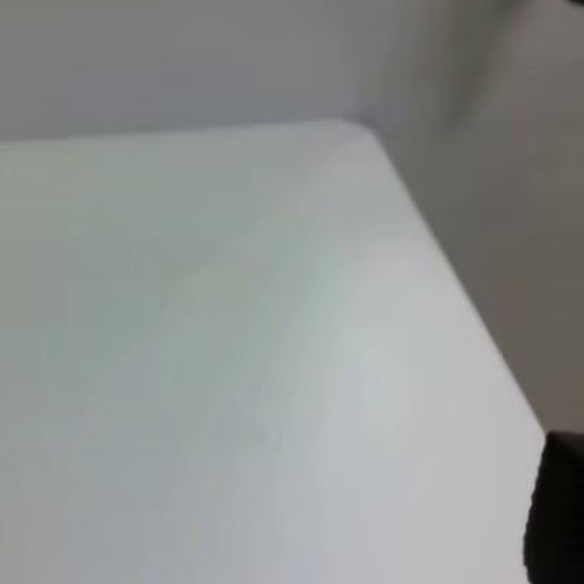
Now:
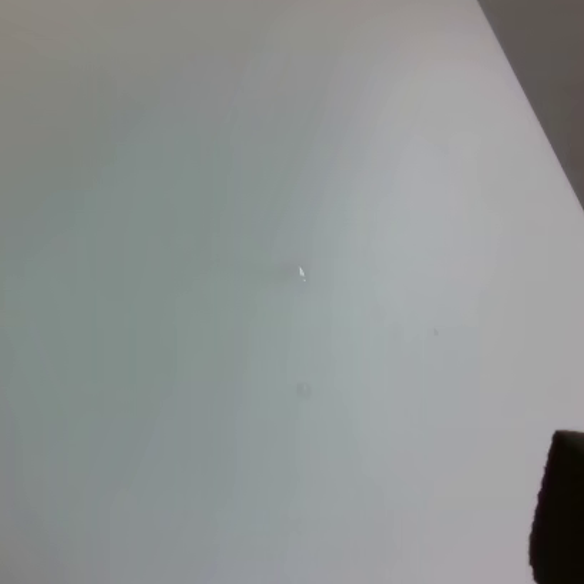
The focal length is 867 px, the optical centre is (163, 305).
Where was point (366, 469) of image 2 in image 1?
out of view
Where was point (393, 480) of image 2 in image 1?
out of view
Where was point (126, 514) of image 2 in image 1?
out of view
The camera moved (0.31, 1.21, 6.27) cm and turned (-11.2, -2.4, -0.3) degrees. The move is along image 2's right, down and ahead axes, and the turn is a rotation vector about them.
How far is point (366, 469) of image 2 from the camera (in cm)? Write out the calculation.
Match in image 1: out of view, so can't triangulate
Depth by eye ≈ 37.8 cm
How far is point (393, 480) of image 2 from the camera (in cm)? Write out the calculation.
Match in image 1: out of view, so can't triangulate
Depth by eye ≈ 37.5 cm
